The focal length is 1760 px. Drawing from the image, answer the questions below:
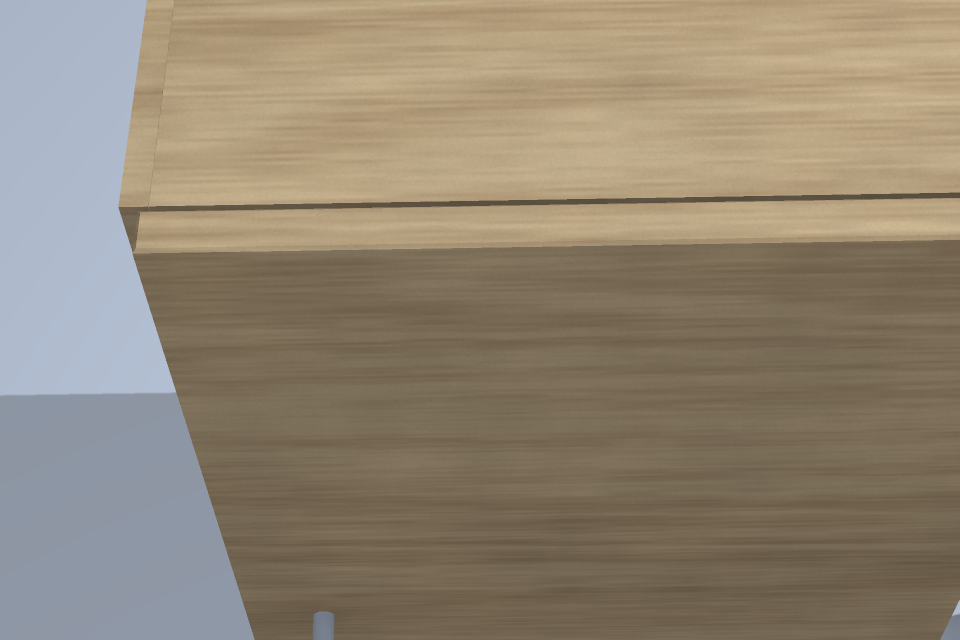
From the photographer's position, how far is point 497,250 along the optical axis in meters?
0.468

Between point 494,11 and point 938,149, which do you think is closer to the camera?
point 938,149

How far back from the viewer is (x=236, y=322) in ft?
1.628

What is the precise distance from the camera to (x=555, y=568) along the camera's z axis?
0.629 metres

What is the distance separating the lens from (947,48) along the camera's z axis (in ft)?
1.645

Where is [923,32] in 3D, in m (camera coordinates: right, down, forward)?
(0.127, -0.083, 0.505)

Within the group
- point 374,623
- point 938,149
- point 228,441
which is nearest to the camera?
point 938,149

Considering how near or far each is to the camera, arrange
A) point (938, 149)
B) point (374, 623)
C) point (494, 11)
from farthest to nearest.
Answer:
point (374, 623)
point (494, 11)
point (938, 149)

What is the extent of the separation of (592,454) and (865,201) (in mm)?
134

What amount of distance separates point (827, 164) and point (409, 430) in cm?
15.5

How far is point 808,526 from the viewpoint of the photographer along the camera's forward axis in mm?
603

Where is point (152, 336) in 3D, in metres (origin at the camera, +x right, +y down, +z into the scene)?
(-0.212, 0.011, 1.135)

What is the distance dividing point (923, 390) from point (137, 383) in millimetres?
684

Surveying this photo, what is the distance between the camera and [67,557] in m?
1.048

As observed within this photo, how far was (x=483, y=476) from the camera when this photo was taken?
0.572 meters

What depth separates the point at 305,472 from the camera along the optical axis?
56.9 cm

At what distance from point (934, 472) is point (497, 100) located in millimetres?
197

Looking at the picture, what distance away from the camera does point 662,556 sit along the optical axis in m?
0.621

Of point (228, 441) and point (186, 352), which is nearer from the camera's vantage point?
point (186, 352)

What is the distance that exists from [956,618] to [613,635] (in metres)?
0.407

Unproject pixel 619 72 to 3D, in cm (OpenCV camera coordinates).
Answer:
(4.0, -7.0, 49.9)

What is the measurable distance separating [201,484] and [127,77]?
34.1 cm
